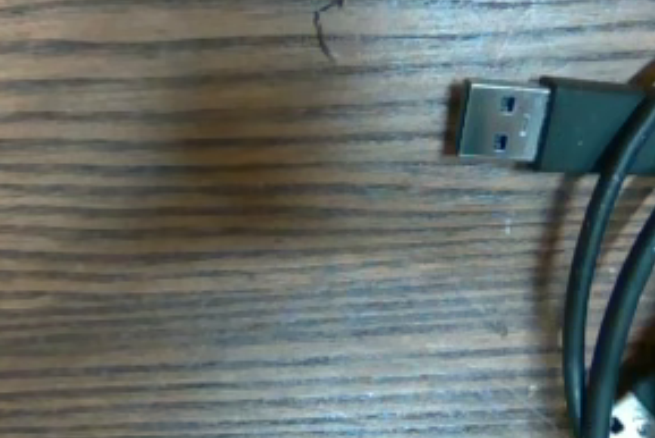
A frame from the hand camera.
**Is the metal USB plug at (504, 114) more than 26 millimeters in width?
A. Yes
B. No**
B. No

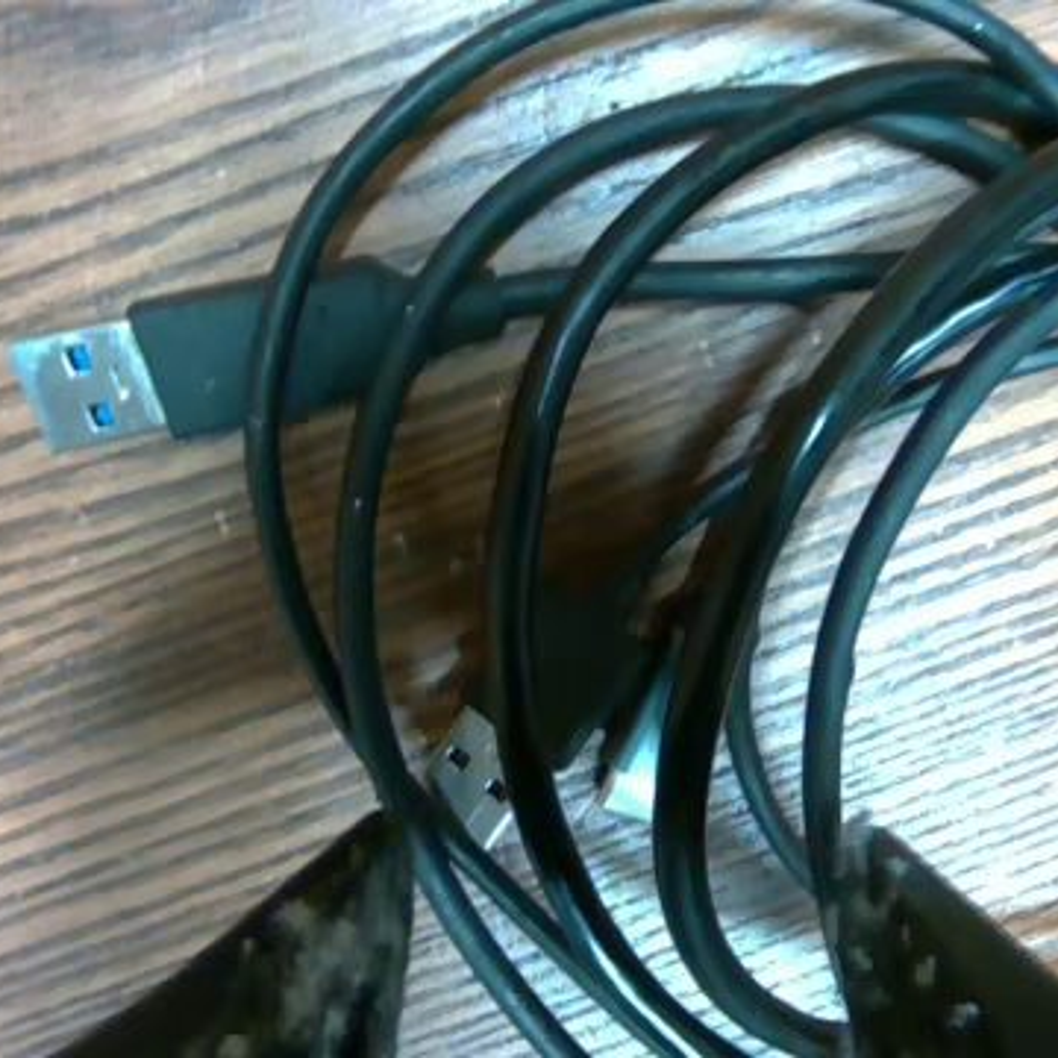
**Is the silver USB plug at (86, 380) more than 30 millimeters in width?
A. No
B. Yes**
A. No

